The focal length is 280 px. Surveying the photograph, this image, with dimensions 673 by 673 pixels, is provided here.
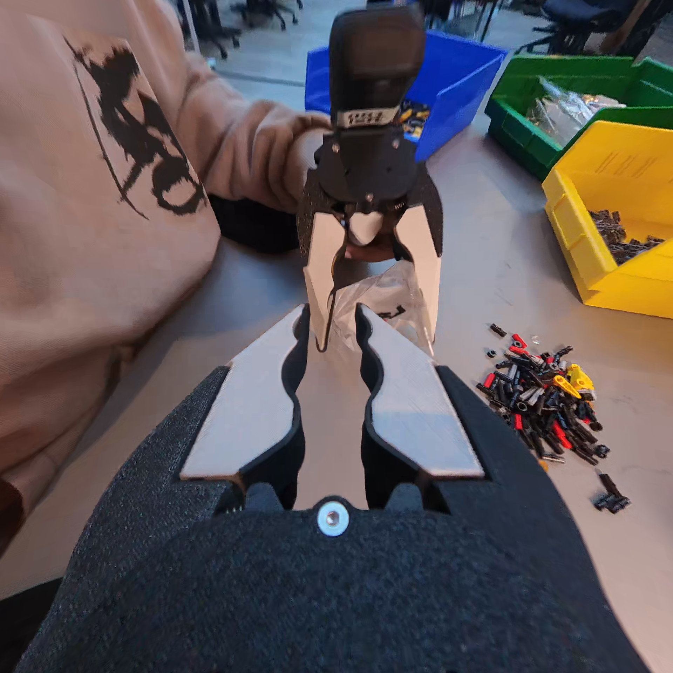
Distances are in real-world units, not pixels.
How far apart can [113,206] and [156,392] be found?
15.0 cm

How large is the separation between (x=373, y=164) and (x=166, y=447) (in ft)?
0.709

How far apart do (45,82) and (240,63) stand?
353.5cm

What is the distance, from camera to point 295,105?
7.220 ft

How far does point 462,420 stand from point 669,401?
316 mm

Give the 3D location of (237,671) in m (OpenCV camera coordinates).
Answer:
(-0.013, 0.043, 0.037)

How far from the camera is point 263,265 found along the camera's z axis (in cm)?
31.6

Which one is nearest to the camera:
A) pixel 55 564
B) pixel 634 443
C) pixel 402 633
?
pixel 402 633

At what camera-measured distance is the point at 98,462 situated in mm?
200

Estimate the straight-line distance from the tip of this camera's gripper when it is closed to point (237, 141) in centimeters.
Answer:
26.7

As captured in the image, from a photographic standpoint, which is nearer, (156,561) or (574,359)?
(156,561)

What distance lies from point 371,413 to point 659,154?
521 millimetres

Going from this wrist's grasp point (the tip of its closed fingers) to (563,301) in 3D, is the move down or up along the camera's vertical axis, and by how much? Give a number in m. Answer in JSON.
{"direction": "up", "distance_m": 0.024}

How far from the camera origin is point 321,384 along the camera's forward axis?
0.793 ft

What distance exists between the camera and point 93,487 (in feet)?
0.629

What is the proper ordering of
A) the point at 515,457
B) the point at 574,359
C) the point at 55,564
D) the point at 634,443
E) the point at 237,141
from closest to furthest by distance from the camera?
the point at 515,457
the point at 55,564
the point at 634,443
the point at 574,359
the point at 237,141

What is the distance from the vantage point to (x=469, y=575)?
0.147 ft

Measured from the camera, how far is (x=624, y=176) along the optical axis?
363 millimetres

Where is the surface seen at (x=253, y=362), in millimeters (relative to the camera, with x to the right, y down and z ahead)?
(-28, 9, 96)

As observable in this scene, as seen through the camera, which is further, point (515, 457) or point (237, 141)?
point (237, 141)

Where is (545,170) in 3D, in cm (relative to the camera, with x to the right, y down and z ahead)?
(31.9, -25.4, 43.1)

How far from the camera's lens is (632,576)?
18.0cm

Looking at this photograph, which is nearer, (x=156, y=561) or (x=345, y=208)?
(x=156, y=561)

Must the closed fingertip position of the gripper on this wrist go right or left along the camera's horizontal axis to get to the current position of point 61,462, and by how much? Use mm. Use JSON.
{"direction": "left", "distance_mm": 191}

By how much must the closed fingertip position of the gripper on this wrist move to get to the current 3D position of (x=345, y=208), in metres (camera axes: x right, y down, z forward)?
(0.007, -0.083, 0.062)

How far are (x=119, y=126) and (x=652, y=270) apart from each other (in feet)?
1.542

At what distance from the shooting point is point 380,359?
0.323ft
